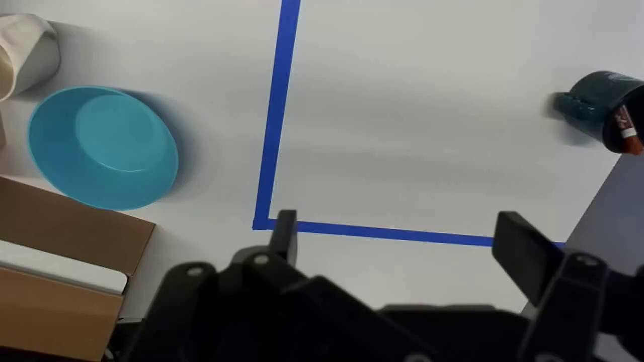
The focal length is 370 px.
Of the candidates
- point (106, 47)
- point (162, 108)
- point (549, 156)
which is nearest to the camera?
point (106, 47)

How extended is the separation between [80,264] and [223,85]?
0.973 feet

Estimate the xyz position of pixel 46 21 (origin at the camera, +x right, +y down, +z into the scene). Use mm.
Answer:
(-324, -188, 431)

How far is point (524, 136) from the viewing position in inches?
24.21

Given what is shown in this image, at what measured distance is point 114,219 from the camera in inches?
22.53

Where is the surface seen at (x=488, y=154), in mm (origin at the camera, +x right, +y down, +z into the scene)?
(279, -48, 625)

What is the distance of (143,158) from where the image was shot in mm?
542

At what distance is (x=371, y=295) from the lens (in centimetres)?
77.4

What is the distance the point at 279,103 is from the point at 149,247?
34.6 centimetres

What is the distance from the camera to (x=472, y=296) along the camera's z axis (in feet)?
2.67

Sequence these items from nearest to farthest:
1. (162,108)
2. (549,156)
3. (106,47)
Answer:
(106,47) → (162,108) → (549,156)

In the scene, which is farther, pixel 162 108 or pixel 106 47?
pixel 162 108

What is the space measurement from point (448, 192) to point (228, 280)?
1.965 feet

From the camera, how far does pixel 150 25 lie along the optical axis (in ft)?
1.52

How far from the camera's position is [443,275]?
0.77 metres

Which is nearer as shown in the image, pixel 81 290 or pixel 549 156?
pixel 81 290

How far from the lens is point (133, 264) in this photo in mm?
511

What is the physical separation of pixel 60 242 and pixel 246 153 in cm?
27.0

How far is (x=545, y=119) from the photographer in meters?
0.60

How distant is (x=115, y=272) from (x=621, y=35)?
79.0 centimetres

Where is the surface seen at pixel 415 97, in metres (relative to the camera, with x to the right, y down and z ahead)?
(0.138, -0.128, 0.557)

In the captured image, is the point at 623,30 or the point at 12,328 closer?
the point at 12,328

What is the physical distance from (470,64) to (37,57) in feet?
1.79
